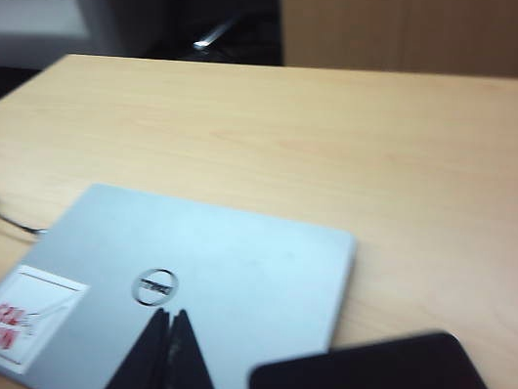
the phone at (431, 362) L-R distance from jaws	6.5 inches right
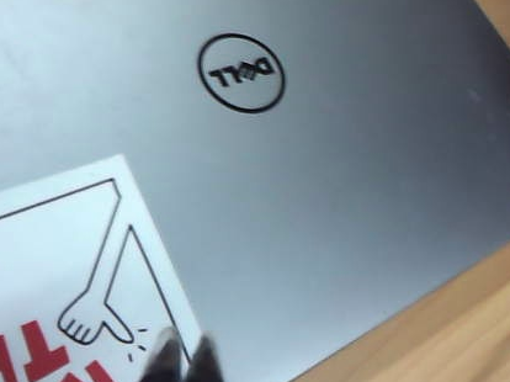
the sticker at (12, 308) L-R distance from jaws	2.4 inches left
